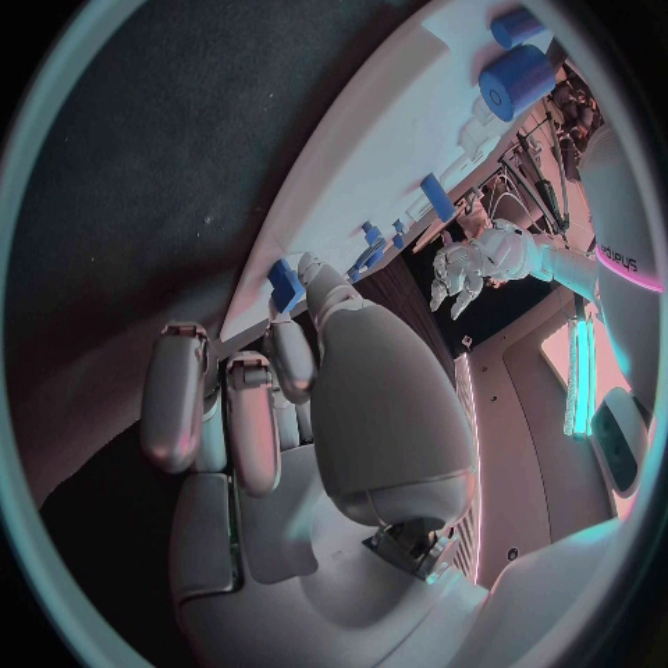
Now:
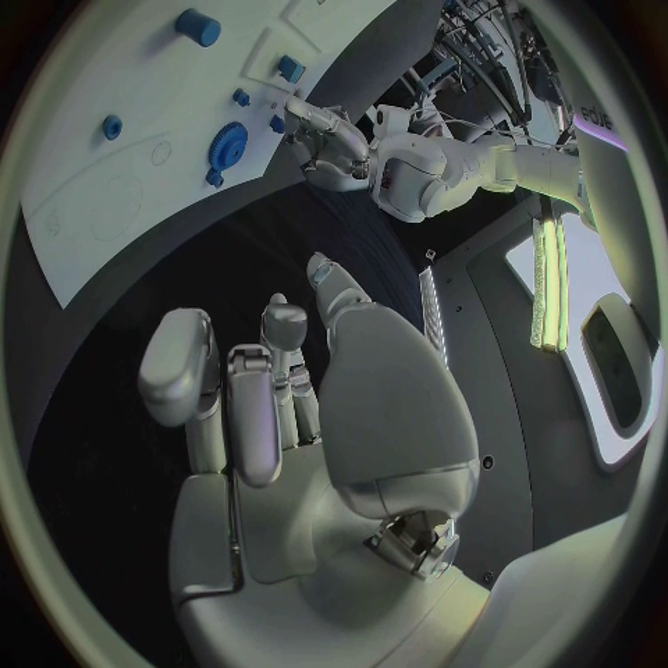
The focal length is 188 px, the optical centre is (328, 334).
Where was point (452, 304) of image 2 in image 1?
[487, 393]
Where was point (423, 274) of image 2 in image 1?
[458, 360]
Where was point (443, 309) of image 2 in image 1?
[477, 398]
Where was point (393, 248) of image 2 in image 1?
[433, 333]
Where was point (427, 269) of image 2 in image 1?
[463, 355]
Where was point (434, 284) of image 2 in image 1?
[469, 370]
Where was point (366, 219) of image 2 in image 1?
[411, 303]
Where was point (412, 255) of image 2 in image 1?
[450, 341]
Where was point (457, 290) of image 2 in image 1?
[492, 379]
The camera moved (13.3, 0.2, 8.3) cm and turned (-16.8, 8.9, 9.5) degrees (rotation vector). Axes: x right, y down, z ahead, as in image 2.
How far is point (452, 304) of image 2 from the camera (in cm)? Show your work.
In image 1: (487, 393)
Lens distortion: too large to triangulate
Depth by eye ≈ 201.9 cm
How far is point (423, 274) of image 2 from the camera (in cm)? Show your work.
In image 1: (458, 360)
Lens distortion: too large to triangulate
Depth by eye ≈ 296.1 cm
